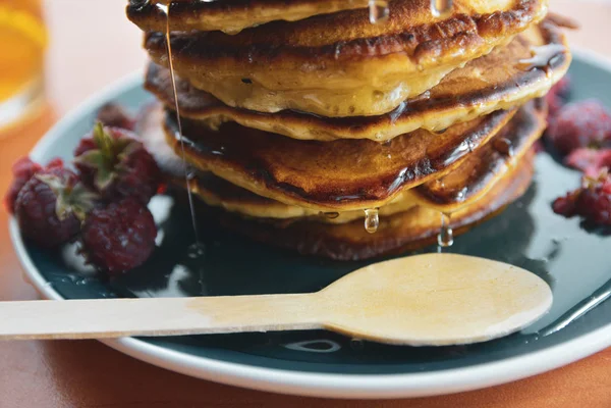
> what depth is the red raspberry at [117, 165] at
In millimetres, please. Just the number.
280
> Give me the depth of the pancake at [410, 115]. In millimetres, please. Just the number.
245
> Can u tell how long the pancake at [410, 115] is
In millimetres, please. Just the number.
92
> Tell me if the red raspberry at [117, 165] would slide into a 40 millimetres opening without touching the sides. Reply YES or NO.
YES.
